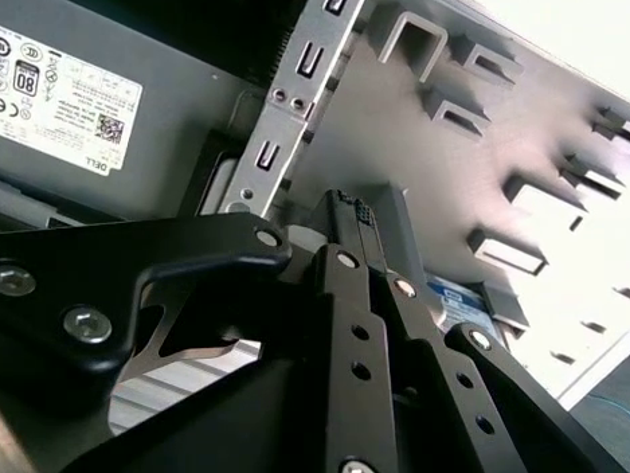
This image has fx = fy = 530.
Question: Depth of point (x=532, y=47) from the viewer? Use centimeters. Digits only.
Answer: 33.9

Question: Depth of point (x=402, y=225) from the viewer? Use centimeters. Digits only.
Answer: 33.6

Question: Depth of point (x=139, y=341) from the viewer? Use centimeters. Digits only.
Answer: 9.5

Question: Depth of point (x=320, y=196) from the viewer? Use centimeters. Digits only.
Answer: 39.1

